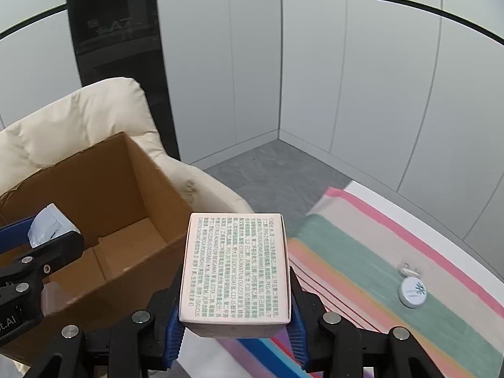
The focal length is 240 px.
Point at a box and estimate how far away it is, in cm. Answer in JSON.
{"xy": [235, 292], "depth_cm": 8.7}
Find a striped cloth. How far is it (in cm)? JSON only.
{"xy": [346, 251], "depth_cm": 39.6}
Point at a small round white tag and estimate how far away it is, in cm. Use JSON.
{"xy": [412, 292], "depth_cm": 30.4}
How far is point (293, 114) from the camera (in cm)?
142.5
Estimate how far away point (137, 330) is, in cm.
6.6
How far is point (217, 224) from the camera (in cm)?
10.6
